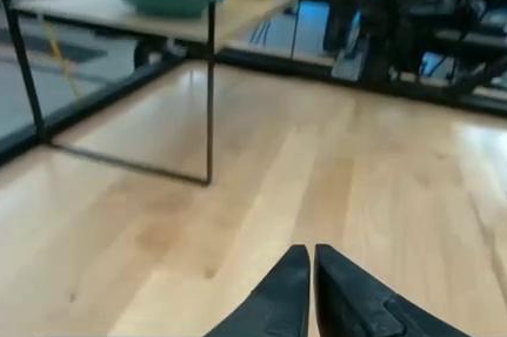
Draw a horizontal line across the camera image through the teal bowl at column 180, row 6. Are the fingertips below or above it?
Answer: The fingertips appear below the teal bowl at column 180, row 6 in the camera image.
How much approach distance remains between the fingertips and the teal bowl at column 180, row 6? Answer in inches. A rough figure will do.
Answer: It's 11 inches.
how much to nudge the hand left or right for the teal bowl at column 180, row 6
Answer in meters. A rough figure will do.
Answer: Just about 0.10 meters left.
